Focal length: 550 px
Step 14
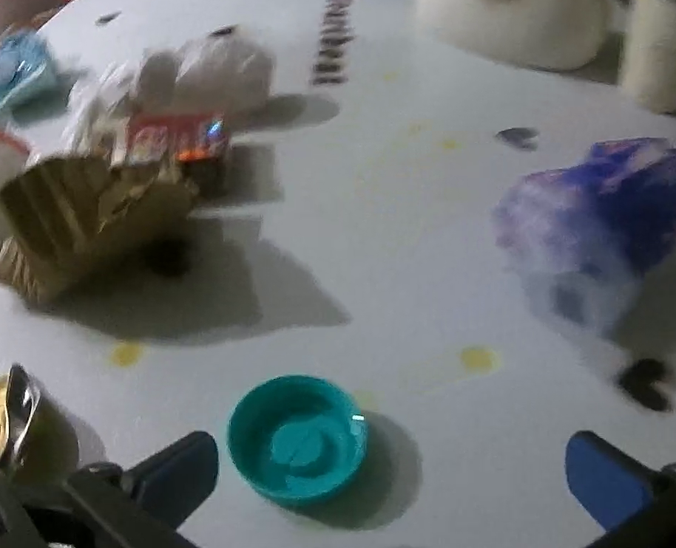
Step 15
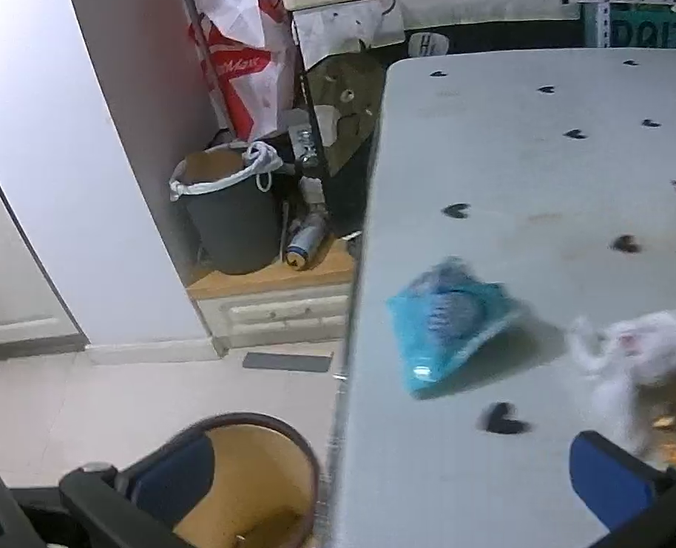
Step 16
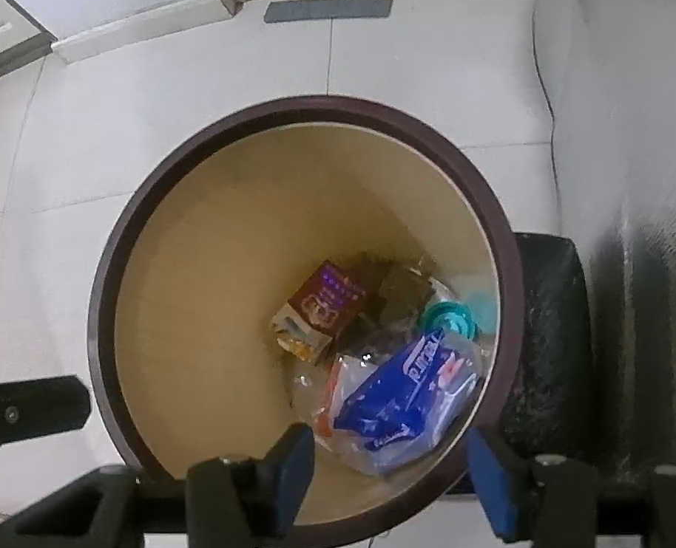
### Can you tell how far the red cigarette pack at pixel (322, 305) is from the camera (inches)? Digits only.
19.3

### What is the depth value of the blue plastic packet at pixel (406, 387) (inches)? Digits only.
16.9

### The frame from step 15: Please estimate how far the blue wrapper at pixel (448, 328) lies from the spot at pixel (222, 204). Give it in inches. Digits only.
38.7

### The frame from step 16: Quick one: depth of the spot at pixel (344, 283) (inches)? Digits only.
19.7

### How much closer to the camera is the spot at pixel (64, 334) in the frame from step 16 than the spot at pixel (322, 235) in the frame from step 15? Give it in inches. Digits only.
16.8

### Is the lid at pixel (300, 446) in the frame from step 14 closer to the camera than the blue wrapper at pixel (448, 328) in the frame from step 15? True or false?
True.

